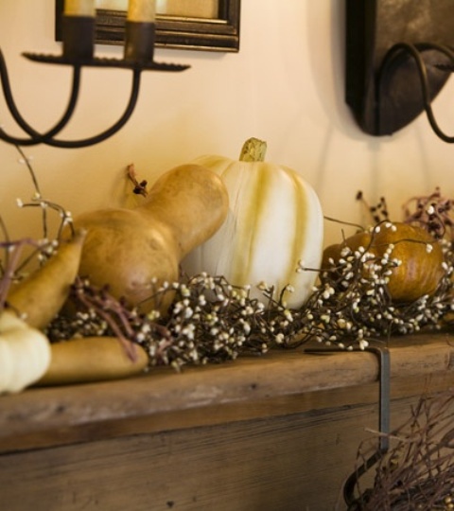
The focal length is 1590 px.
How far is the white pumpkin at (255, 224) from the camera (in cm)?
171.0
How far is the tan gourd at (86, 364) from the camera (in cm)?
146.0
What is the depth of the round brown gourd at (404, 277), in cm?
181.3
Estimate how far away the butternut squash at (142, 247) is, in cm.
157.1
